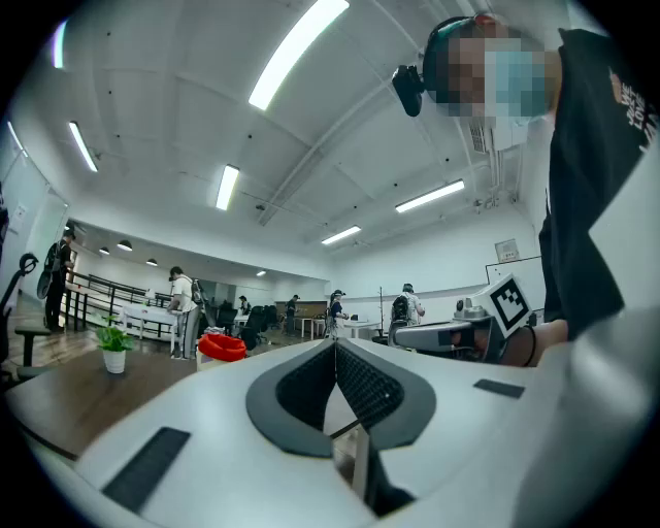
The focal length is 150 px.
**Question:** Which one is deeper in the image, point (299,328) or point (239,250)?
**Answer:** point (299,328)

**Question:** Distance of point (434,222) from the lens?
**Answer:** 3.39m

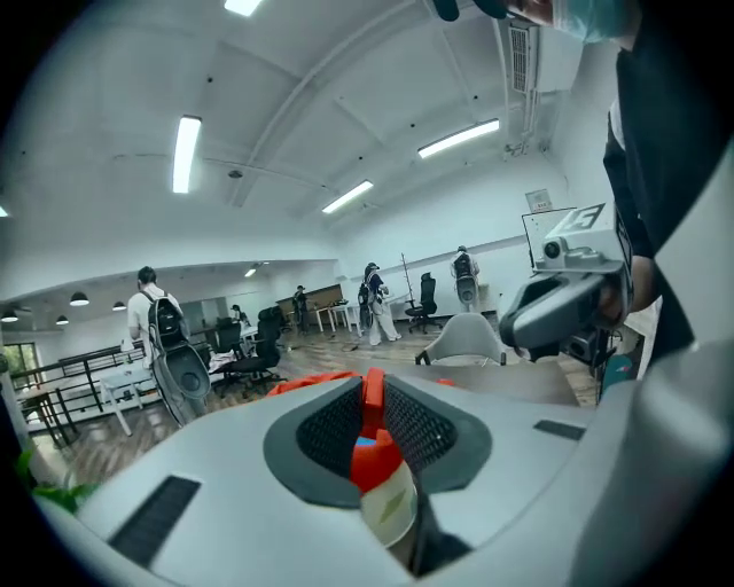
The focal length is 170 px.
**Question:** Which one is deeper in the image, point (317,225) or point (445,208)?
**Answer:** point (317,225)

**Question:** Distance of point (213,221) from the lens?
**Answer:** 2.55m

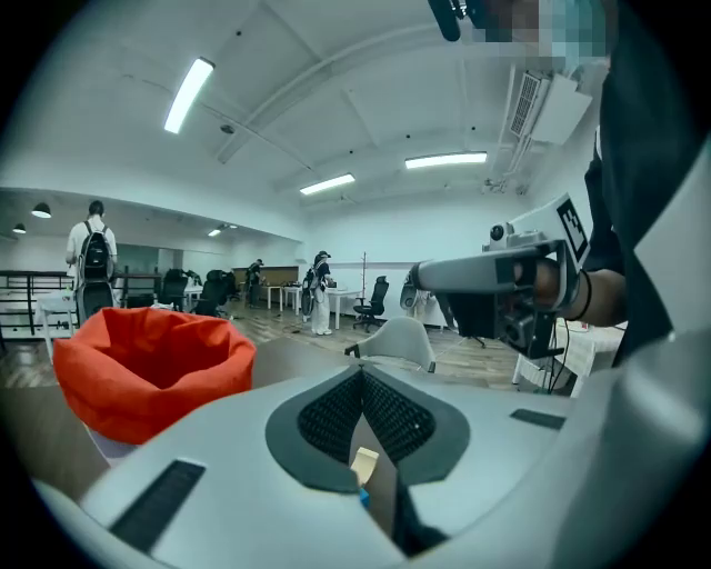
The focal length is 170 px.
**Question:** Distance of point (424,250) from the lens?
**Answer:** 3.53m

